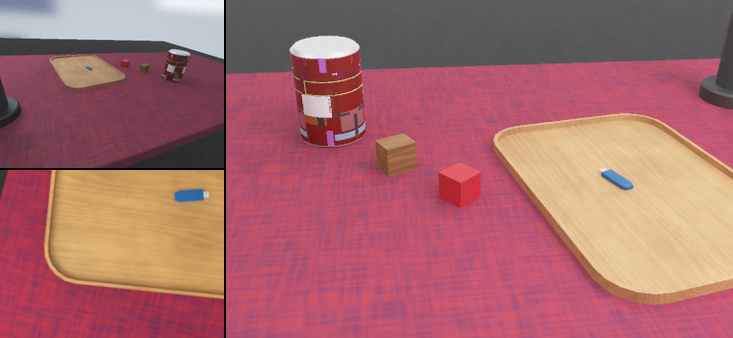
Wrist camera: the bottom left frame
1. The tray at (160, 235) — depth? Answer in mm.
412 mm.
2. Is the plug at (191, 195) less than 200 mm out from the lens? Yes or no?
No.
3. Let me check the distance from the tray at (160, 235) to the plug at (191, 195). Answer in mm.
63 mm.
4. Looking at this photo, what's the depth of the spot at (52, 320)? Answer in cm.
43.5 cm.
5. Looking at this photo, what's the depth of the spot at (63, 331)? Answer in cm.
43.6 cm.
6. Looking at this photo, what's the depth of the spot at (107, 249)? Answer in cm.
41.8 cm.
